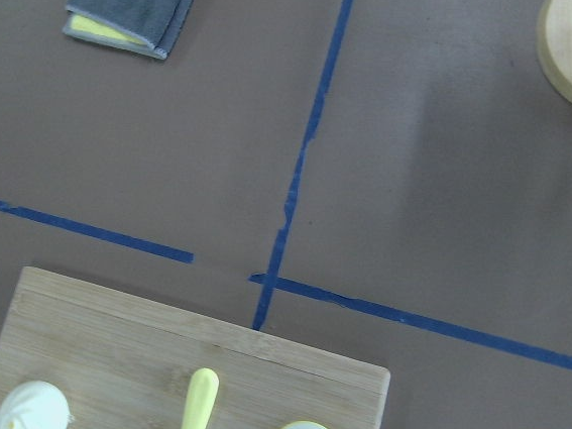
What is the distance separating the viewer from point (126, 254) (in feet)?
1.39

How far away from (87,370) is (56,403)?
0.03 meters

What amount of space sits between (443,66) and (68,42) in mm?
371

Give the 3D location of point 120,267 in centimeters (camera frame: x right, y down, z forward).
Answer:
(-15.1, 4.9, 42.1)

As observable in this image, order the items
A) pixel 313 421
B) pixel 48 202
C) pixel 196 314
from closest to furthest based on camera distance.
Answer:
pixel 313 421
pixel 196 314
pixel 48 202

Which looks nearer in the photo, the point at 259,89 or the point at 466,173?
the point at 466,173

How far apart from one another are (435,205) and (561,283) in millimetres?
113

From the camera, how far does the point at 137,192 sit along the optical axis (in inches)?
17.07

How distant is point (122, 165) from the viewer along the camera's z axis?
0.44 metres

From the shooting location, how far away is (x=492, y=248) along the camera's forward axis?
383 millimetres

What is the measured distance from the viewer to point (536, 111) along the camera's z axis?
0.40 meters

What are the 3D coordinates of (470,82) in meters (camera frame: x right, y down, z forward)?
(0.162, -0.116, 0.414)

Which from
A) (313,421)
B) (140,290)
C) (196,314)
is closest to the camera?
(313,421)

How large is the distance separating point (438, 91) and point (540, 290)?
187 millimetres

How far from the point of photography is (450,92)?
0.41 metres

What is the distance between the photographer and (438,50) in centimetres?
42.3

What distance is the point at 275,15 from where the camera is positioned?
0.45 m

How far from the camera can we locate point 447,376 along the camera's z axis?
0.37 m

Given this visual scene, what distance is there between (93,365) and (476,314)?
319 millimetres

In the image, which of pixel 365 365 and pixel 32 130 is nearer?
pixel 365 365

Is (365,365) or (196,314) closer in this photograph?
(365,365)

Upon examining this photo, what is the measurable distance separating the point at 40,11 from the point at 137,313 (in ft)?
1.11

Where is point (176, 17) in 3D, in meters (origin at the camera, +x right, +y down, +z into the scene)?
(-0.108, -0.193, 0.456)
